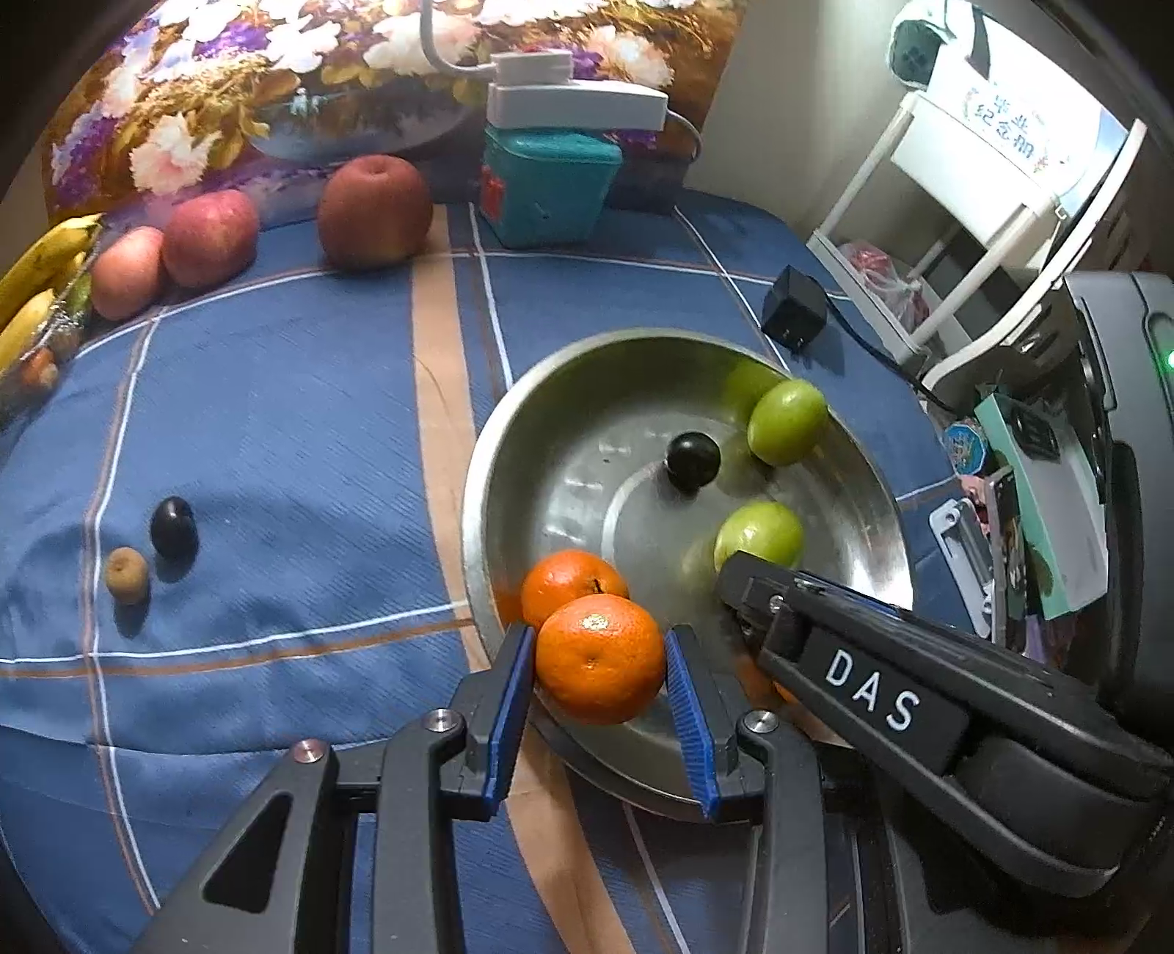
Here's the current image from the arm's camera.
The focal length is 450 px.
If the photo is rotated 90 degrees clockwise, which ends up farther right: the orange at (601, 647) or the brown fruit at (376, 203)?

the brown fruit

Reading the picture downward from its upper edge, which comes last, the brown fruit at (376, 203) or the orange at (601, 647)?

the orange

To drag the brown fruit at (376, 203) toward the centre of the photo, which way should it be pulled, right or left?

right

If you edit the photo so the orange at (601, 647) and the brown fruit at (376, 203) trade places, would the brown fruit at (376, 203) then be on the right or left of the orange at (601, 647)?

right

